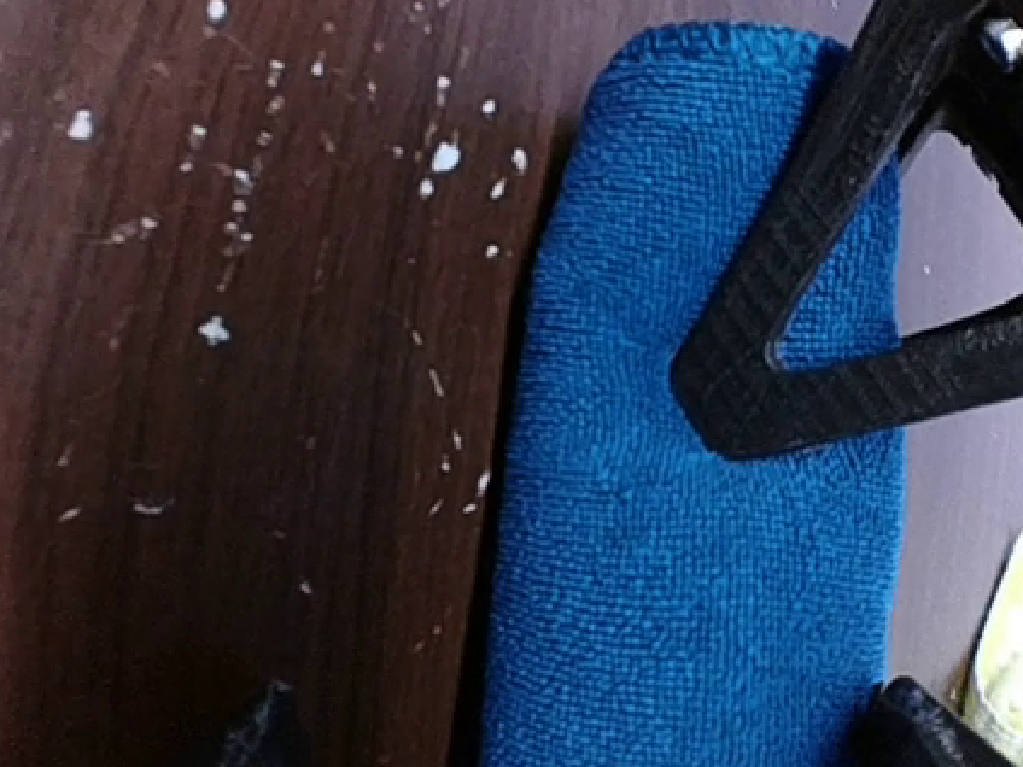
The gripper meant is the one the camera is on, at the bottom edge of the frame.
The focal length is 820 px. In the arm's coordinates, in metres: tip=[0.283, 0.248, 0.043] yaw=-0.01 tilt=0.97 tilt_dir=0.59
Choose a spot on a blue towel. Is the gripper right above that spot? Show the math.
Blue towel: at (696, 601)
Going straight down, the gripper lands at: (508, 705)
Offset right in the picture ≈ 0.015 m
Offset up in the picture ≈ 0.016 m
Picture right, in the arm's axes = (cos(yaw), sin(yaw)) = (cos(-0.01), sin(-0.01)) = (1.000, -0.010)
Picture up, in the arm's axes = (-sin(yaw), cos(yaw)) = (0.010, 1.000)
Move = offset right × picture right + offset up × picture up = 0.015 × (1.000, -0.010) + 0.016 × (0.010, 1.000) = (0.015, 0.016) m
Target = tip + move = (0.283, 0.248) + (0.015, 0.016) = (0.298, 0.264) m
Distance to move = √(0.015² + 0.016²) = 0.022 m
Lined up (within 0.02 m)? 0.022 ≥ 0.02, so no
